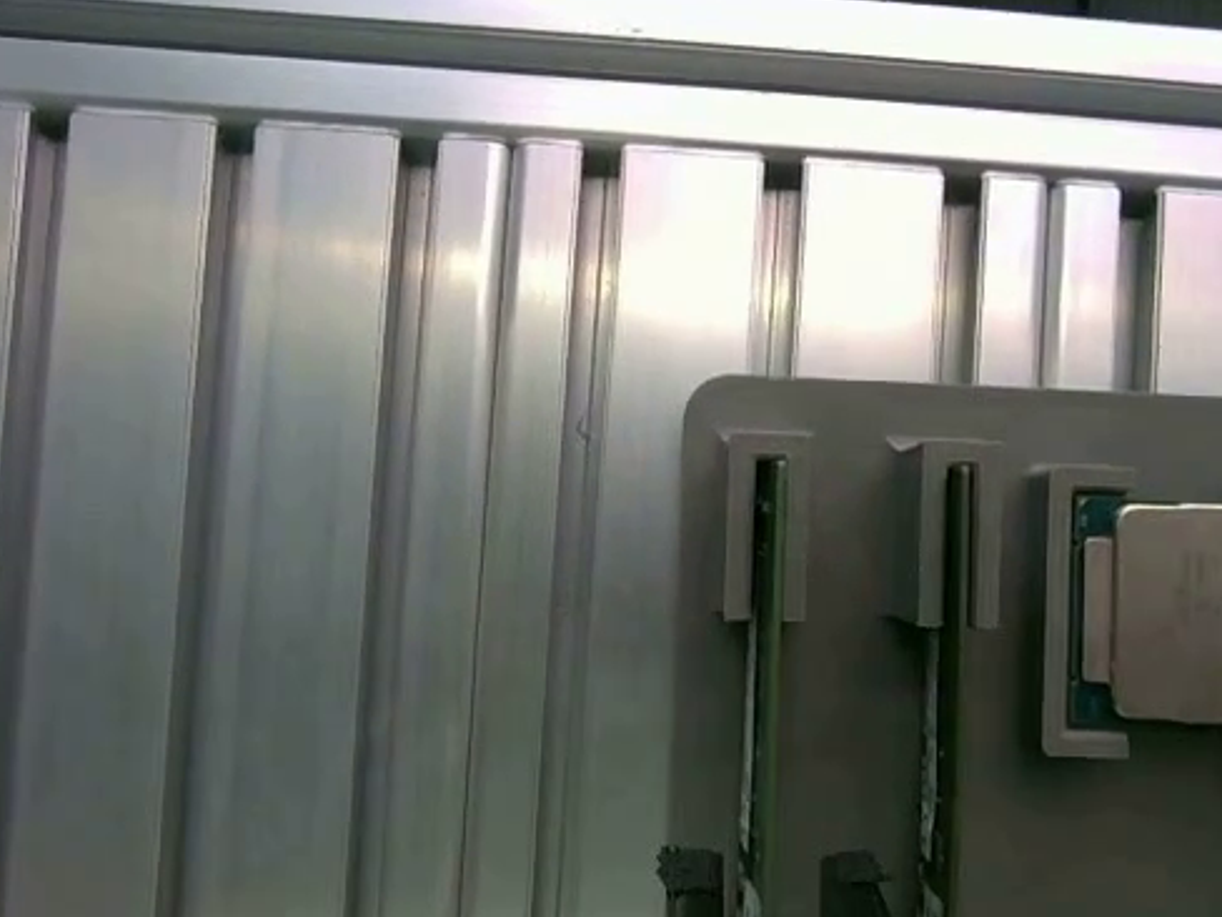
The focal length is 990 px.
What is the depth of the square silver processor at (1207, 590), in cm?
19.2
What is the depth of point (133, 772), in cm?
20.8
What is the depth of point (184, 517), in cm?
21.1
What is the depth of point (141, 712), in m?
0.209
